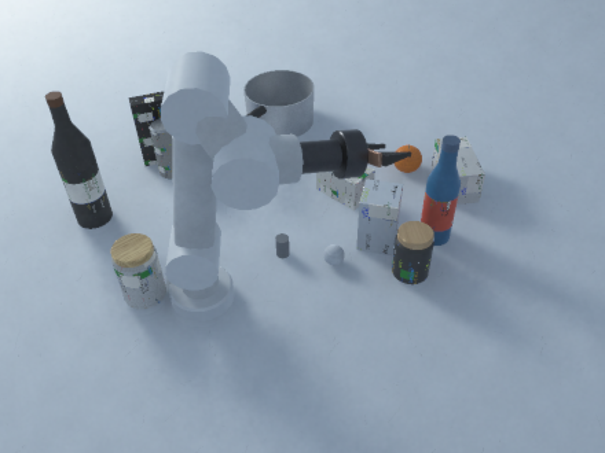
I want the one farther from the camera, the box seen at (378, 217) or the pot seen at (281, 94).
pot
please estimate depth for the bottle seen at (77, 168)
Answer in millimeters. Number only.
1145
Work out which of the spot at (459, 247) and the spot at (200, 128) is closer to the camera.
spot at (200, 128)
